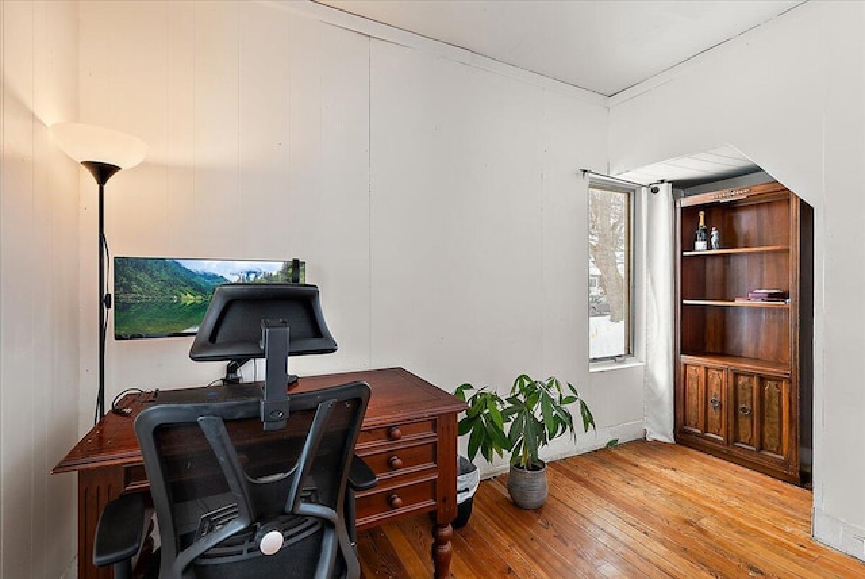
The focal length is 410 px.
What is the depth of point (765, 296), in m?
2.879
